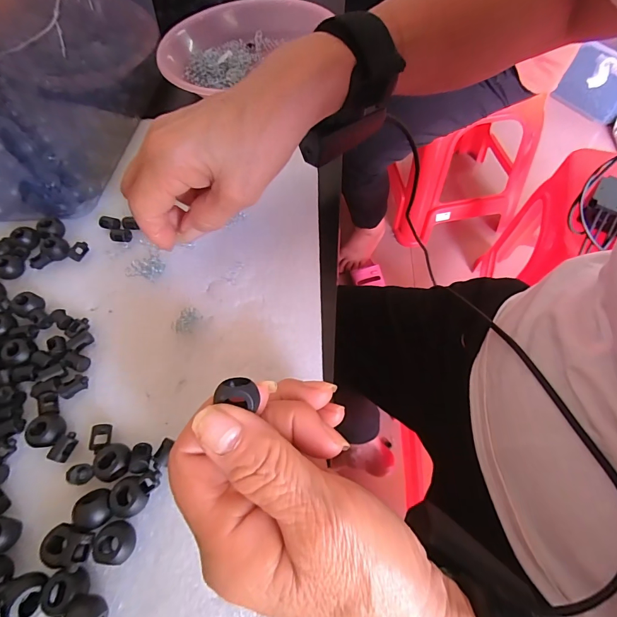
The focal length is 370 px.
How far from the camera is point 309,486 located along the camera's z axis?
0.434ft

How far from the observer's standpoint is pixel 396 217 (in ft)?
3.863

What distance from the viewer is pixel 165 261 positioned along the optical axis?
26.9 cm

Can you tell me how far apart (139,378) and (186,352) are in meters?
0.030

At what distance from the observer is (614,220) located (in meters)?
0.538

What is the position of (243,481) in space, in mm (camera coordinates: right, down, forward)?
(-22, 59, 134)

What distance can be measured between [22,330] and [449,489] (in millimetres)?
390

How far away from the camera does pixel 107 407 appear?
8.83 inches

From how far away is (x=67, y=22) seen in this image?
0.345 meters

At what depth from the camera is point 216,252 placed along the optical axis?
273 millimetres

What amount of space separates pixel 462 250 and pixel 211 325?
1115 millimetres

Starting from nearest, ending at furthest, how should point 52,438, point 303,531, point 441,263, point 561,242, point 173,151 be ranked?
1. point 303,531
2. point 173,151
3. point 52,438
4. point 561,242
5. point 441,263

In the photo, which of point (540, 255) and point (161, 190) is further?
point (540, 255)

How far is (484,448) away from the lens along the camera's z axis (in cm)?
27.3

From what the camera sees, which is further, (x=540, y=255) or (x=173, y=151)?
(x=540, y=255)

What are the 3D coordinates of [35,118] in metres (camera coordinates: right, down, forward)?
(-0.220, -0.155, 0.302)

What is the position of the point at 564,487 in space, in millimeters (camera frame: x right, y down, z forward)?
(158, 109, 224)

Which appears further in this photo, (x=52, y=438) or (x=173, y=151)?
(x=52, y=438)

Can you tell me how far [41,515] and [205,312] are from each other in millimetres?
131

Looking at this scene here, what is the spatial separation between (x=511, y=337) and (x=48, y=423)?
0.311m

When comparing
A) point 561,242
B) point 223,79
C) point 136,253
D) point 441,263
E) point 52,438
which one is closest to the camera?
point 52,438

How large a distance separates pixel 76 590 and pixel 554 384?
0.932 feet

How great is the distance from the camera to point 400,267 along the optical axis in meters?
1.211
